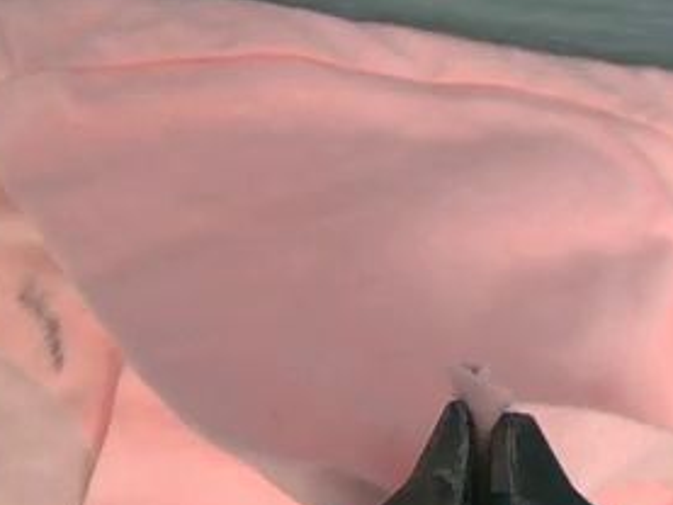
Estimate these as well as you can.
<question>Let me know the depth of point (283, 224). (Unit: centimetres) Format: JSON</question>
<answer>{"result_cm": 26.6}</answer>
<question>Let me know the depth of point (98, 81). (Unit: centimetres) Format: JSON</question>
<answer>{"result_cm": 25.9}</answer>
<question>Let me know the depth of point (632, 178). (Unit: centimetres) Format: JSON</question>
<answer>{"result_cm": 27.1}</answer>
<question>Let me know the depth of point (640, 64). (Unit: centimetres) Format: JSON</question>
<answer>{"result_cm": 27.8}</answer>
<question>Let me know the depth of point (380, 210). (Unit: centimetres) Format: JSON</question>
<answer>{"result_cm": 26.6}</answer>
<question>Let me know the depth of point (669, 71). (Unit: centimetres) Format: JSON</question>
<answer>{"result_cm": 27.8}</answer>
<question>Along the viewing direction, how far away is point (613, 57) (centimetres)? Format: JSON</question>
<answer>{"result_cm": 27.7}</answer>
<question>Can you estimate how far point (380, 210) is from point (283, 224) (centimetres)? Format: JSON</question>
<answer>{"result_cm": 2.6}</answer>
